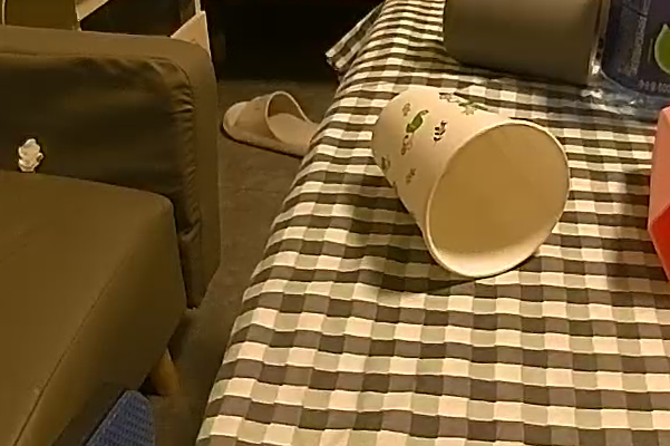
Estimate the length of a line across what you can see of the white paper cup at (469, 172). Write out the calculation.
True size ≈ 6.5 cm
Edge pixels: (408, 209), (543, 128)
Size in pixels = √((543 − 408)² + (209 − 128)²) = 157 px
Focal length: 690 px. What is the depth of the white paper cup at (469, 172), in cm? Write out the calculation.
Distance from the camera = focal length × true size / size in pixels = 690 × 6.5 / 157 = 28.6 cm
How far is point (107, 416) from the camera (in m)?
0.092
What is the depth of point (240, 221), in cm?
115.2
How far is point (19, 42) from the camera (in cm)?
69.1
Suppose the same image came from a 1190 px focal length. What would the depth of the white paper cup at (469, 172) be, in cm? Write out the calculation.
Distance from the camera = focal length × true size / size in pixels = 1190 × 6.5 / 157 = 49.3 cm
